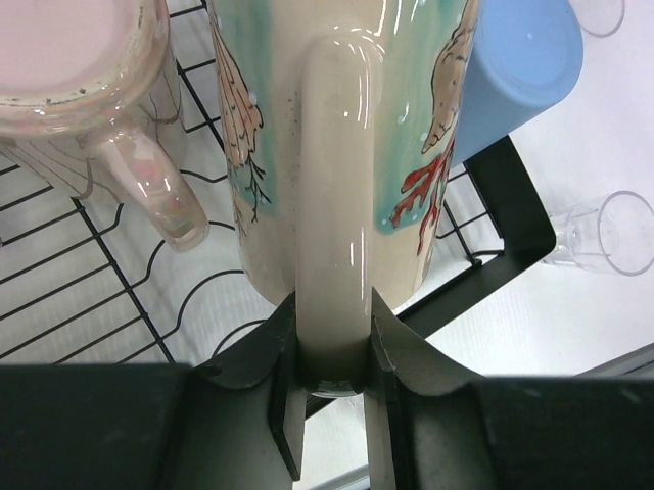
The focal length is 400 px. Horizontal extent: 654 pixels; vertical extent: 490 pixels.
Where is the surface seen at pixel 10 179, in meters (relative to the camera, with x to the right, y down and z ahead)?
(-0.178, -0.037, 0.218)

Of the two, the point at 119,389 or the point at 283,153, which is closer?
the point at 119,389

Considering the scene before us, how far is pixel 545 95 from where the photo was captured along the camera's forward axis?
0.165 m

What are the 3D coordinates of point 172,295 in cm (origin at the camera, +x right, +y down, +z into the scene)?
(-9.7, 3.0, 24.1)

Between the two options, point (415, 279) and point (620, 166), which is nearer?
point (415, 279)

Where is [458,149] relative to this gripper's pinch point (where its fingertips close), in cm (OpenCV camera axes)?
(6.2, -6.7, 5.0)

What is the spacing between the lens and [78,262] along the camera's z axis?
22.5cm

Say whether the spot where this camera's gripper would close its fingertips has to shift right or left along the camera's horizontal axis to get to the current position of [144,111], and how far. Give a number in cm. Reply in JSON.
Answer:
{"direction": "left", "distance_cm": 6.9}

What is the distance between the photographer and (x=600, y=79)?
393 mm

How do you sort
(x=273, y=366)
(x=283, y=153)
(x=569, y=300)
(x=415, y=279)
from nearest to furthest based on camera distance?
(x=273, y=366) < (x=283, y=153) < (x=415, y=279) < (x=569, y=300)

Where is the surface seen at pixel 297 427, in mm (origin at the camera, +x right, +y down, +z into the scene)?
(-10, 52, 114)

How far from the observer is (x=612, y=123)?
0.393m

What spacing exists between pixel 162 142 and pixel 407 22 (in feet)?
0.494

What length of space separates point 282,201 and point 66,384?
8.8 centimetres

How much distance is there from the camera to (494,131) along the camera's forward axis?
0.589 feet

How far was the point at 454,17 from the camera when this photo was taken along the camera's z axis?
99 millimetres

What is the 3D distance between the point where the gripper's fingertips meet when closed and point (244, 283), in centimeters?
12.0

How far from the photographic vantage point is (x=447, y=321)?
244mm

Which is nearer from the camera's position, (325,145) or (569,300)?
(325,145)

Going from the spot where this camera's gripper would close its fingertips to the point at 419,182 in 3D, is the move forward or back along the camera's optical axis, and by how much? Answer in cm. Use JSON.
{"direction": "back", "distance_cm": 3.0}

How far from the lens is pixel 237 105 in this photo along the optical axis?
0.110 metres

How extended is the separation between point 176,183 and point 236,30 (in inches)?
2.73

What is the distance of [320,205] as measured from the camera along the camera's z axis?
9.2 cm

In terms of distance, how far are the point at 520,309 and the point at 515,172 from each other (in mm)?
131

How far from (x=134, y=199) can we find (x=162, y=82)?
0.150ft

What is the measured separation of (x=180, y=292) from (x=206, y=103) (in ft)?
0.396

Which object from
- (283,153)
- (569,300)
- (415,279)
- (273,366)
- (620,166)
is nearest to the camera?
(273,366)
